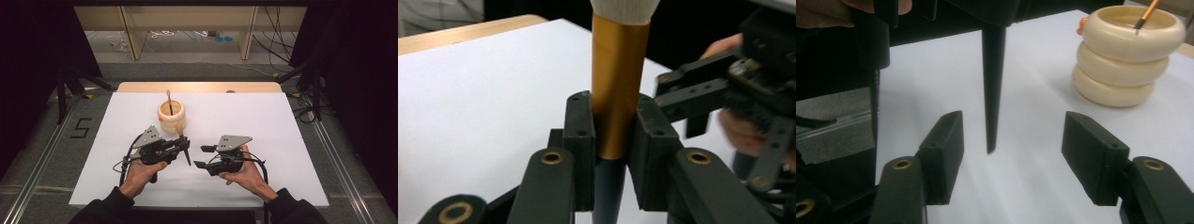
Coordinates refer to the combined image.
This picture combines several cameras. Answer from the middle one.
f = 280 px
Now determine: the gold ferrule at (619,89) or pixel (500,186), which is farther from the camera? Pixel (500,186).
Now determine: pixel (399,138) or pixel (468,61), which is farther from the camera? Pixel (468,61).
Now determine: pixel (610,79) or pixel (425,92), which is farther from the camera? Pixel (425,92).
Now determine: pixel (453,25) or pixel (636,111), which is farther from the camera? Pixel (453,25).
Checking: how far is the gold ferrule at (619,89) from pixel (425,92)? Roughly is fine. 53 centimeters.
